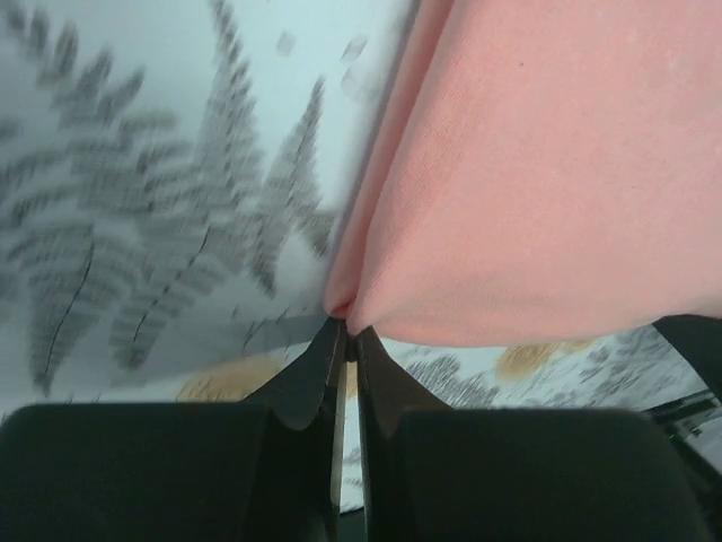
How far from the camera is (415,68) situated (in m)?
0.105

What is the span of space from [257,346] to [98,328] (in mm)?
46

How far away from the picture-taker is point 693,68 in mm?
131

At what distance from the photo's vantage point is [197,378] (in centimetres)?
14.0

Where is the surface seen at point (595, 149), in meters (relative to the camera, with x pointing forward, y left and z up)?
(0.134, -0.074, 0.038)

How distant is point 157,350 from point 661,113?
6.61 inches

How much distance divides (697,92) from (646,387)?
0.919 feet

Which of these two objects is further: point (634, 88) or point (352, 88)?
point (634, 88)

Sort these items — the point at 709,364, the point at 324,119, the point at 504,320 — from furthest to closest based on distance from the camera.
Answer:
the point at 709,364 > the point at 504,320 > the point at 324,119

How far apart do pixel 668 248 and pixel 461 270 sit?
0.093 meters

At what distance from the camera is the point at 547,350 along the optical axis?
0.752ft

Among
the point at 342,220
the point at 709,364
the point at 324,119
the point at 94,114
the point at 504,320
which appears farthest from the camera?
the point at 709,364

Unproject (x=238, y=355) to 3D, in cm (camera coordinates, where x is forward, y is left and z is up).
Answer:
(14.1, 3.6, -2.5)

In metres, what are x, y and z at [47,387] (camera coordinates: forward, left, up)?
(0.119, 0.083, -0.031)

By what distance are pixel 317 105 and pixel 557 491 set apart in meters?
0.094

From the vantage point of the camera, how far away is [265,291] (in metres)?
0.131

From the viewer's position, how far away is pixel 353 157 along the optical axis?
11.6cm

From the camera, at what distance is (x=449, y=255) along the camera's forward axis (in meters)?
0.137

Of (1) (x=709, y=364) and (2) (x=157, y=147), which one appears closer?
(2) (x=157, y=147)

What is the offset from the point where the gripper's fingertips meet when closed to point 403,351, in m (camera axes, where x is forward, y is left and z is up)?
(0.028, -0.022, -0.013)

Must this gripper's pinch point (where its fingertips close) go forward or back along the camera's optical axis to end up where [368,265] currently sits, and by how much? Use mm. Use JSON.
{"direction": "back", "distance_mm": 21}

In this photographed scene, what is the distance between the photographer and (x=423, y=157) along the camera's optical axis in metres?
0.116

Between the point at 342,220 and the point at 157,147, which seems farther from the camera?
the point at 342,220

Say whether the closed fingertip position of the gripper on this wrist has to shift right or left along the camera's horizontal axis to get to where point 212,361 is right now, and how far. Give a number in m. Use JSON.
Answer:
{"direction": "left", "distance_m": 0.042}

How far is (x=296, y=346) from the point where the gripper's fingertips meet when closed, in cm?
1.9

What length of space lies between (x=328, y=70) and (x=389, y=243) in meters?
0.048

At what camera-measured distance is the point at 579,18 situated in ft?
0.363
